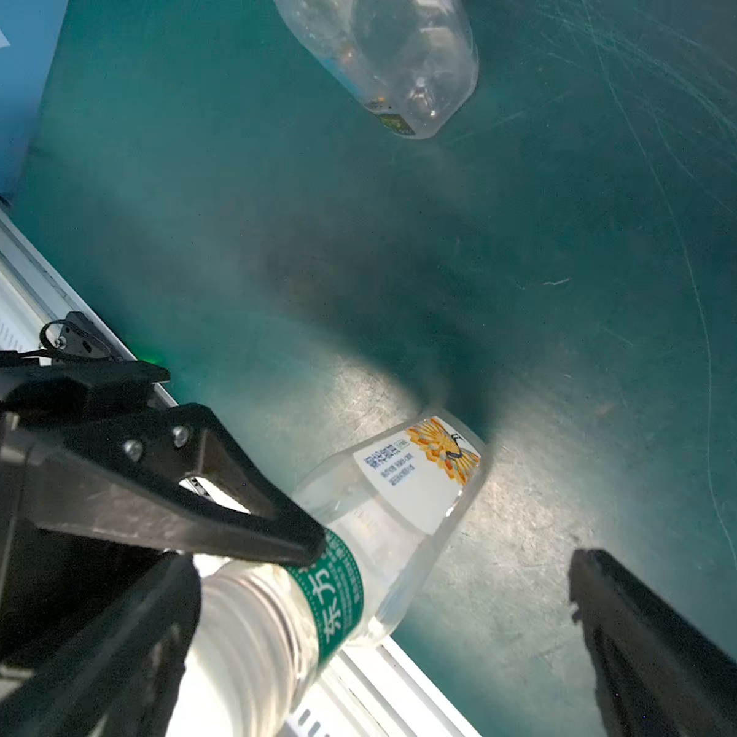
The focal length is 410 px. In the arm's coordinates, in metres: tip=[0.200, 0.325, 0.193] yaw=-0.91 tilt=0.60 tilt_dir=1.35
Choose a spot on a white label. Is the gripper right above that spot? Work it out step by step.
White label: at (409, 466)
Going straight down, the gripper lands at: (496, 429)
Offset right in the image ≈ -0.025 m
Offset up in the image ≈ -0.002 m
Image right, in the arm's axes = (cos(yaw), sin(yaw)) = (cos(-0.91), sin(-0.91)) = (0.614, -0.790)
Image up, in the arm's axes = (-sin(yaw), cos(yaw)) = (0.790, 0.614)
Move = offset right × image right + offset up × image up = -0.025 × (0.614, -0.790) + (-0.002) × (0.790, 0.614) = (-0.017, 0.019) m
Goal = tip + move = (0.200, 0.325) + (-0.017, 0.019) = (0.183, 0.344) m
Distance to move = √((-0.017)² + 0.019²) = 0.025 m
Lined up (within 0.02 m)? 0.025 ≥ 0.02, so no
